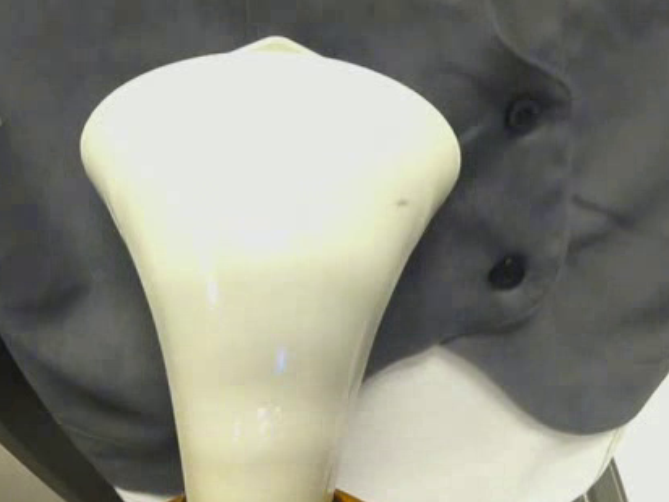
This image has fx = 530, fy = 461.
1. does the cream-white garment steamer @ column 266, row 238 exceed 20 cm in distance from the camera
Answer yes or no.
No
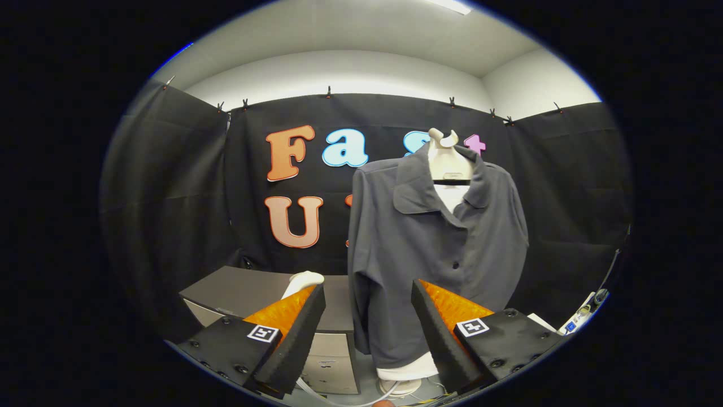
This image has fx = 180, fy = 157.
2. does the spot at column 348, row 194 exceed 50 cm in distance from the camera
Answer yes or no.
Yes
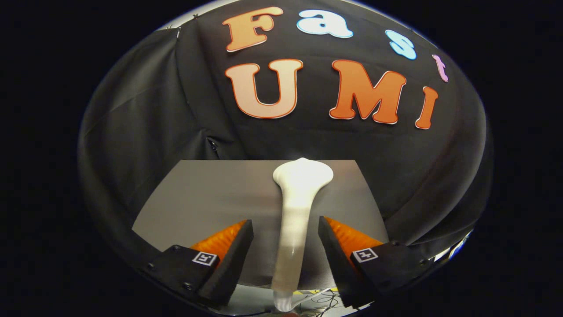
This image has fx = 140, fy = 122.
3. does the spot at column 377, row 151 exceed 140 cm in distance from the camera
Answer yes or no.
No
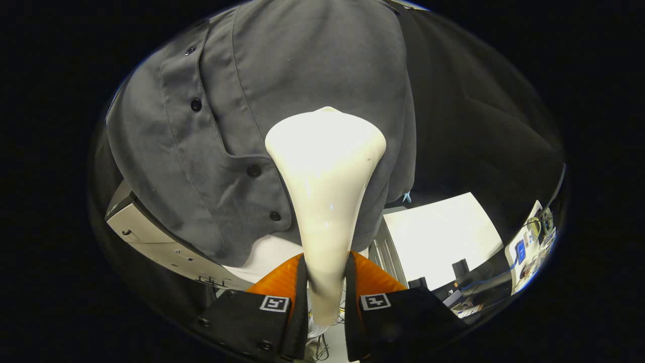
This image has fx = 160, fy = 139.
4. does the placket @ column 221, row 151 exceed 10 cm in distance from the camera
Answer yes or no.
Yes
